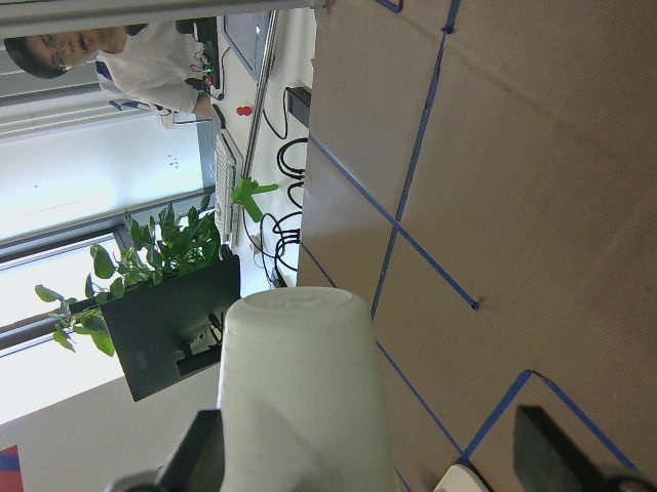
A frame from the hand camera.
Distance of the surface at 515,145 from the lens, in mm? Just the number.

431

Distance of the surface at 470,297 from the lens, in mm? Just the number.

549

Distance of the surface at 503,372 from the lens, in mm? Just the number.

542

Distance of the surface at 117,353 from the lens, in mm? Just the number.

1101

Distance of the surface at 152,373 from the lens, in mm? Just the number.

1236

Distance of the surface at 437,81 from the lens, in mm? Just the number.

491

